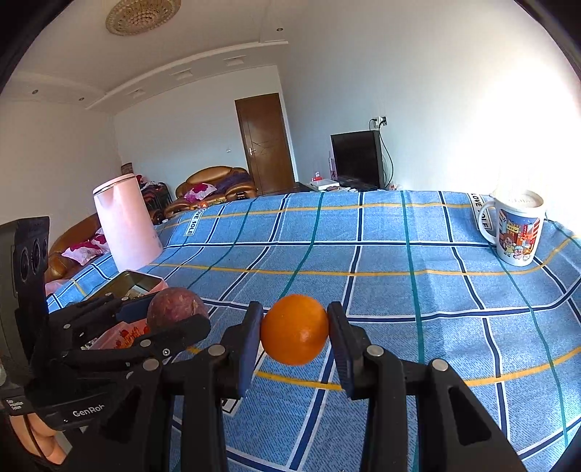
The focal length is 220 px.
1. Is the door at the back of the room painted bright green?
No, the door at the back is brown.
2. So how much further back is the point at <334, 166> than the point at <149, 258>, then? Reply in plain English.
The point at <334, 166> is more remote from the camera than the point at <149, 258> by 185 cm.
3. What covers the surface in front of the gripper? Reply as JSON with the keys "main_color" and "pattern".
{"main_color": "blue", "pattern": "striped plaid"}
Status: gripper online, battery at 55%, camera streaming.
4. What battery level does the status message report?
55%
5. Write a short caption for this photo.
Black gripper holding an orange fruit indoors
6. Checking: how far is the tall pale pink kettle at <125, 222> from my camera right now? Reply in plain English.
Relative to the camera, the tall pale pink kettle at <125, 222> sits at a depth of 39 cm.
